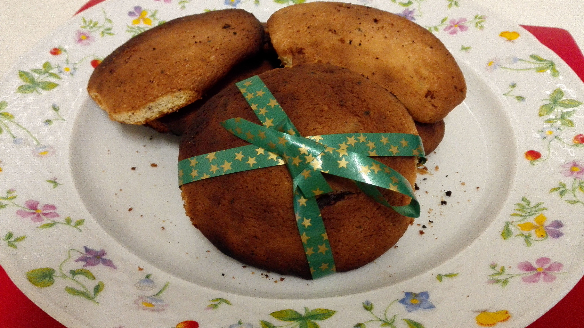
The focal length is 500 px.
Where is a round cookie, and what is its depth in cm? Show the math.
Location: (268, 190)
Edge pixels: (198, 227), (406, 111)
Size in the image = √((406 − 198)² + (227 − 111)²) = 238 px
Actual size ≈ 9.2 cm
Distance from the camera = focal length × actual size ÷ size in the image = 500 × 9.2 ÷ 238 = 19.3 cm
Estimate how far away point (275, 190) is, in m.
0.185
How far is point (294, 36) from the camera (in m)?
0.225
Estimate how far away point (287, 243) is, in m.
0.189
